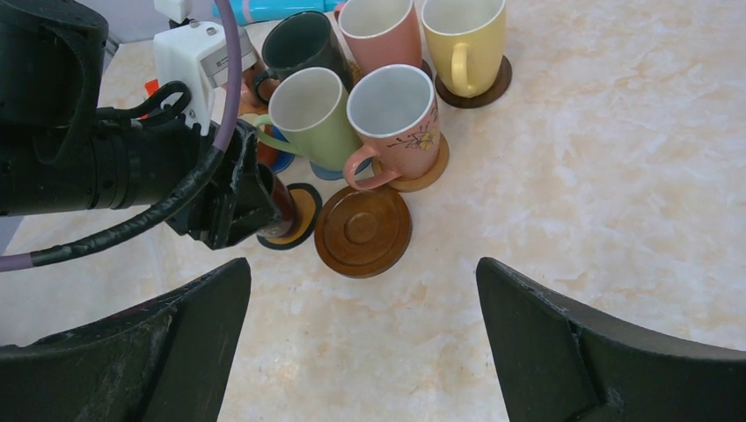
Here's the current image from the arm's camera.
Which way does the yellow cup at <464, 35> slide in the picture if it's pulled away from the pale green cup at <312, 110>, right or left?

right

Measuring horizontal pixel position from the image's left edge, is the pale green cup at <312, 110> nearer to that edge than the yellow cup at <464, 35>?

yes

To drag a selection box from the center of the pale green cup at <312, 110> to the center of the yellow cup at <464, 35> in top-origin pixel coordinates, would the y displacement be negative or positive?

negative

